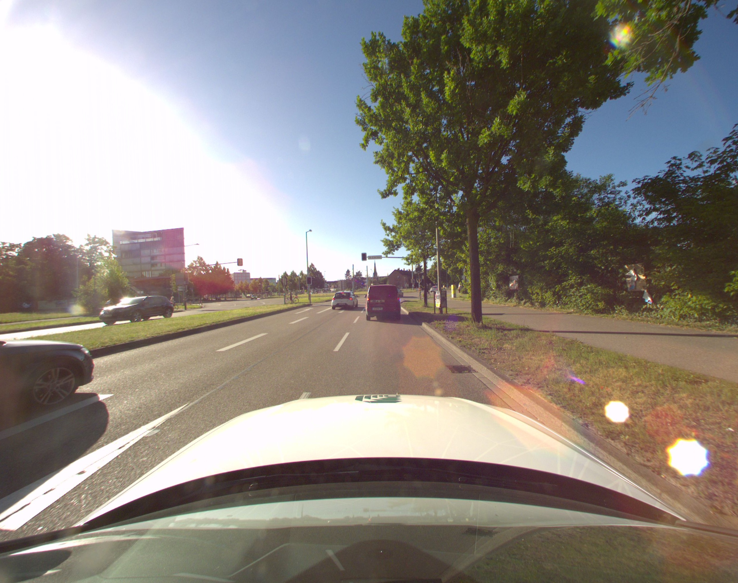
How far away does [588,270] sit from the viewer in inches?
424

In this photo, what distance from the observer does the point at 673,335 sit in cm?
630

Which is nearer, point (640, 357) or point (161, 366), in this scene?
point (640, 357)

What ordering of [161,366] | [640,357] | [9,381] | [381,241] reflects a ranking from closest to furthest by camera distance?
[9,381] → [640,357] → [161,366] → [381,241]

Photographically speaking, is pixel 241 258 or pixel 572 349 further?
pixel 241 258

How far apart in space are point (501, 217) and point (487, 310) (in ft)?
22.1

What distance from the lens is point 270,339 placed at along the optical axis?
8.77 meters

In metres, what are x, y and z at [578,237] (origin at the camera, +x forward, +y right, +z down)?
(10.74, 7.97, -2.00)

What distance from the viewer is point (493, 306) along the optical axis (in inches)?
660

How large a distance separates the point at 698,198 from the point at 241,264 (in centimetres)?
3853

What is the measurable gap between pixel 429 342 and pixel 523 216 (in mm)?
4994

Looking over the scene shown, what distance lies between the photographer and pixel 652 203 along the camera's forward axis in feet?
27.7

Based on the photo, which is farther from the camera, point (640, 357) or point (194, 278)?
point (194, 278)

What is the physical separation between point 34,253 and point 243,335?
7586cm

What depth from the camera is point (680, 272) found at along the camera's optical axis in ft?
23.6

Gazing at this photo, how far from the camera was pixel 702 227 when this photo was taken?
6712mm

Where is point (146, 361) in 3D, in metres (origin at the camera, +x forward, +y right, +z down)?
(6.13, -5.05, 1.58)

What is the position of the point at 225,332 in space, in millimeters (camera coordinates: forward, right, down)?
(10813, -5834, 1627)

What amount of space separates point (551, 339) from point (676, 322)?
378 cm

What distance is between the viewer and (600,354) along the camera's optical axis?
17.5 feet

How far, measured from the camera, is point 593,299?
398 inches

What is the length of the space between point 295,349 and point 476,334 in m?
5.16

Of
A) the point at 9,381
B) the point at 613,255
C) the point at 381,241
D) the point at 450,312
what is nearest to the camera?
the point at 9,381
